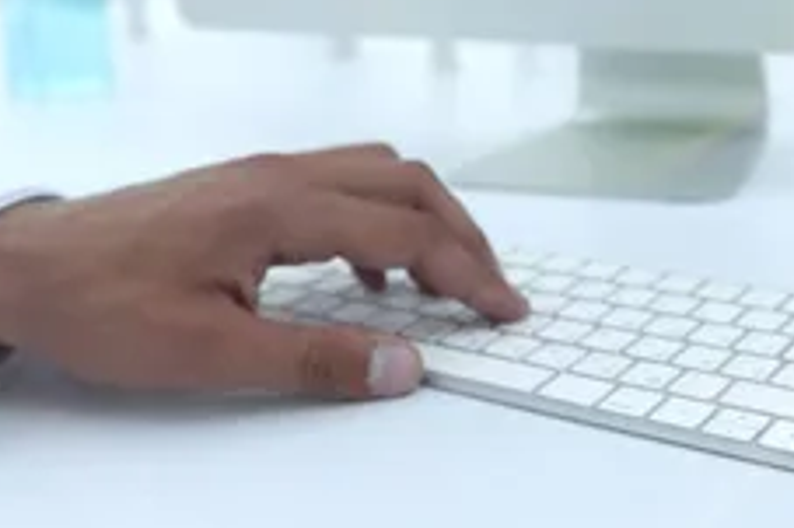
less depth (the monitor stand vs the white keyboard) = white keyboard
